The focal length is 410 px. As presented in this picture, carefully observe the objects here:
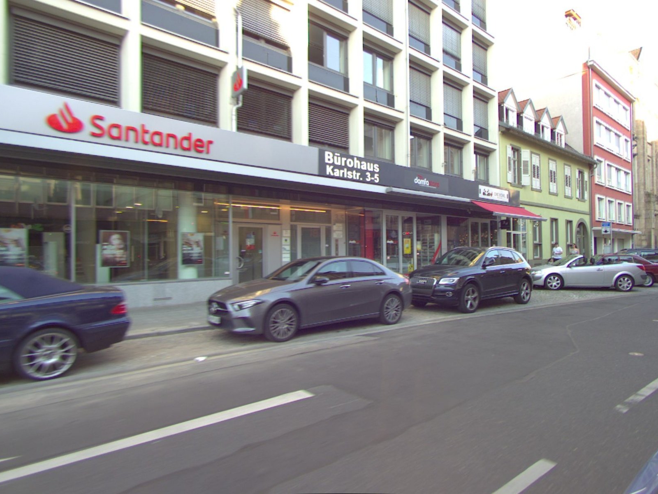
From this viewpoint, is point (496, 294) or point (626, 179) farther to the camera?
point (626, 179)

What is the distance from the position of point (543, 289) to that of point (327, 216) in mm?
8563

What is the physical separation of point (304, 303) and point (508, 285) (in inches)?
263

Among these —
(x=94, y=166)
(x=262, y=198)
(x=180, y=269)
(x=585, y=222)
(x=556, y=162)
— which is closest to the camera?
(x=94, y=166)

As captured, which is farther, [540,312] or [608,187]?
[608,187]

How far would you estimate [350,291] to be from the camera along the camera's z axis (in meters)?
8.01

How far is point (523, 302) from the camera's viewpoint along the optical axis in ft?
38.2

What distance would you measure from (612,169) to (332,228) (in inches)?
1221

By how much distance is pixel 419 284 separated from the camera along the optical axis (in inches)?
413

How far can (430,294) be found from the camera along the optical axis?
10.1 m

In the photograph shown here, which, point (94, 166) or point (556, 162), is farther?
point (556, 162)

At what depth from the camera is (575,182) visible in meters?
28.8

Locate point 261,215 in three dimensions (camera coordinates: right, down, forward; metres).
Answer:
(-2.51, -1.14, 15.36)

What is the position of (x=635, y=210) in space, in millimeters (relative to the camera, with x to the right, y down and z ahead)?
(29119, -3341, 37589)

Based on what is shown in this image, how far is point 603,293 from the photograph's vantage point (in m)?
13.9

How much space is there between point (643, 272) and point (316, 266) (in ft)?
45.7

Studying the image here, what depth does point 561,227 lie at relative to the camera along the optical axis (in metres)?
27.0

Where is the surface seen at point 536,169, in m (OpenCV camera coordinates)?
(12.87, -4.62, 24.78)

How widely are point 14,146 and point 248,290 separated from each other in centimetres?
568

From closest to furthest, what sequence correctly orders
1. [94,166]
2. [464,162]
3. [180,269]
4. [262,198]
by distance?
[94,166] < [180,269] < [262,198] < [464,162]

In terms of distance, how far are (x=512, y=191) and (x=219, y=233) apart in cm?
1538

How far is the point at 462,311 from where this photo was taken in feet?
33.1

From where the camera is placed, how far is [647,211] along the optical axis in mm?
40528
